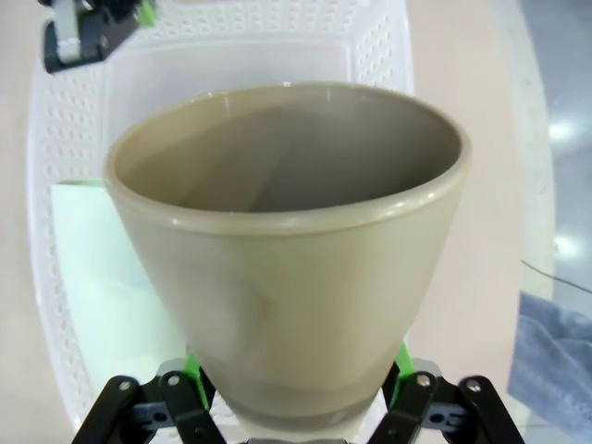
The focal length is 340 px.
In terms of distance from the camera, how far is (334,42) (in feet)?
0.775

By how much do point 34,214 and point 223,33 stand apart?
187 mm

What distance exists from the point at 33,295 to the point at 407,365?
29.5 cm

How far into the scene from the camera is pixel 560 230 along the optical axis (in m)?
1.202

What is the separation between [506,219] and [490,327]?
0.321 feet

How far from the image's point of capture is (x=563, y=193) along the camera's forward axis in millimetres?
1197

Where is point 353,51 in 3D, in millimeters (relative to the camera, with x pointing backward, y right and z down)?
(-237, 44, -143)

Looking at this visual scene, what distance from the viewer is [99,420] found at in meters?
0.073

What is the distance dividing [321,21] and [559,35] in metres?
1.910

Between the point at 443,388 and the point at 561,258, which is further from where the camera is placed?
the point at 561,258

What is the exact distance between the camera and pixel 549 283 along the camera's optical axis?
1191 mm

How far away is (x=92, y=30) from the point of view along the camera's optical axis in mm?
92

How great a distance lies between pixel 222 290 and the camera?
6.0 cm

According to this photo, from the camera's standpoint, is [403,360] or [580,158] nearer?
[403,360]

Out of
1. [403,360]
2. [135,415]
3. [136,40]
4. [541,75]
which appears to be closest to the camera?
[135,415]

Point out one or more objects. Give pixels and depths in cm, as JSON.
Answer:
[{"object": "basket", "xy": [370, 55], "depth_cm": 19.4}, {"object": "mint cup", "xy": [97, 268], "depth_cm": 14.1}, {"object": "tan cup", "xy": [287, 250], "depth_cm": 5.4}]

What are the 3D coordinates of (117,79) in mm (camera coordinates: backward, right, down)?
(-225, -145, -125)

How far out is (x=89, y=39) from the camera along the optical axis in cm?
9.3
